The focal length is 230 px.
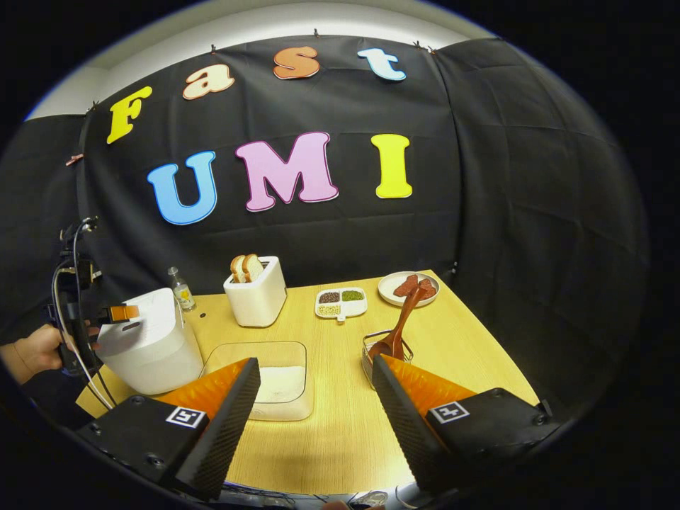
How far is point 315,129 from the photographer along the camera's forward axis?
0.743m

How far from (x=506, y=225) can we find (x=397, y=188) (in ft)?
1.627

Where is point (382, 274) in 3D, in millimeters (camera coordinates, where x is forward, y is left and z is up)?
(1001, -192, -97)

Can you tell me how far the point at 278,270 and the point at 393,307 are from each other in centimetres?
38.7

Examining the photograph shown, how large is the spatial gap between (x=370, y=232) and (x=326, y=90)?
707mm

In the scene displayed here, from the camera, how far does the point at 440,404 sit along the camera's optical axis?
76 millimetres

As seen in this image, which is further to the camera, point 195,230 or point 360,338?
point 195,230

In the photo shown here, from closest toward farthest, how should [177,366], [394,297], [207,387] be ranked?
[207,387] → [177,366] → [394,297]

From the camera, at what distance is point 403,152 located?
2.711 ft

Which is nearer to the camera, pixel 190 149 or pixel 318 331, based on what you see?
pixel 318 331

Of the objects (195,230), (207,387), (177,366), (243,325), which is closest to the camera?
(207,387)

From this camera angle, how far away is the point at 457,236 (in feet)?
3.262

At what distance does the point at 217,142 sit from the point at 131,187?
46.0 cm

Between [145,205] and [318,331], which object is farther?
[145,205]

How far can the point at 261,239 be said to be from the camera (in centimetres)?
86.5

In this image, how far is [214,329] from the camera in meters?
0.616

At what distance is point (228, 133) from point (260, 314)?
2.489ft

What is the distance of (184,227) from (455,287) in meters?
1.299

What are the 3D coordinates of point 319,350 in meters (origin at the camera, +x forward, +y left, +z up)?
(0.514, 0.046, -0.266)

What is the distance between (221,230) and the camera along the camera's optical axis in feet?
2.696

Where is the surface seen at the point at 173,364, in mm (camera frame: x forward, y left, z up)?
(334, 344, -266)

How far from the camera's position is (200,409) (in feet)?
0.212

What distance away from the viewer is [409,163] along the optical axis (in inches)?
33.34
